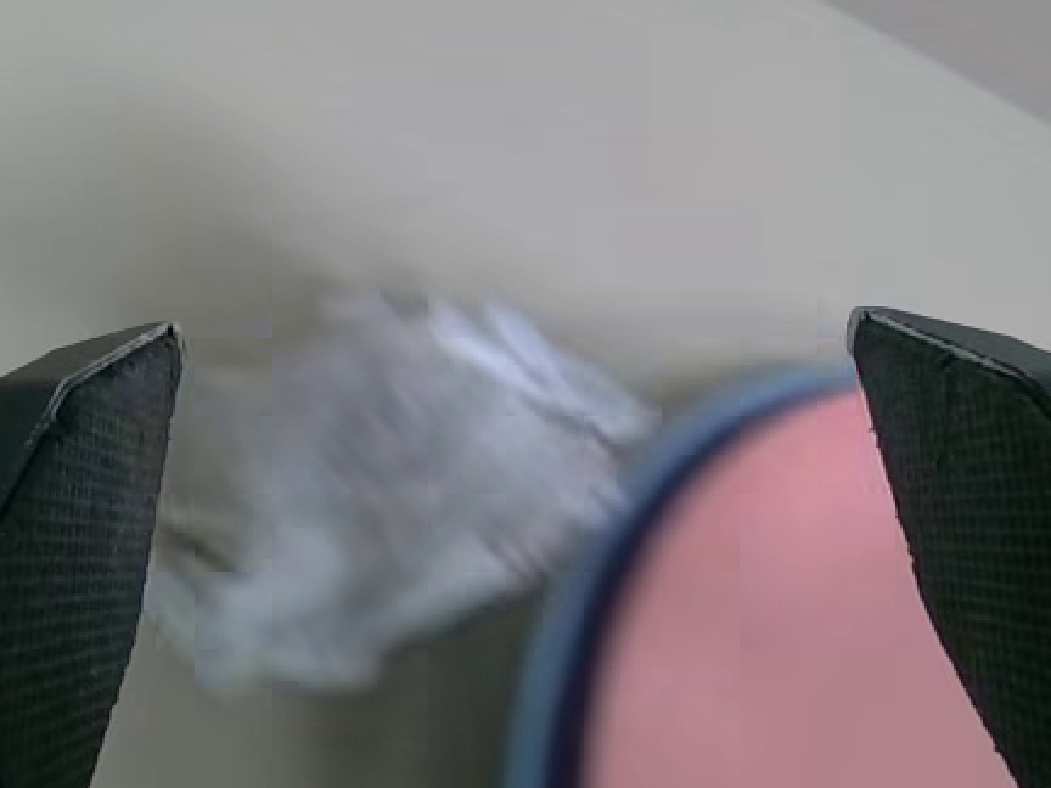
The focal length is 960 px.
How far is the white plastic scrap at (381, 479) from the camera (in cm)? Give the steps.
Real size ~ 5.1 cm
Opposite edges: (299, 347), (464, 614)
Size in the image = sqrt((464 - 299)**2 + (614 - 347)**2) = 314 px
Depth = focal length * real size / size in the image = 960 * 5.1 / 314 = 15.6 cm
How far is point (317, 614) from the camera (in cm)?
14.7
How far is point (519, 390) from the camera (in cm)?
16.4
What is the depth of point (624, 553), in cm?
16.3
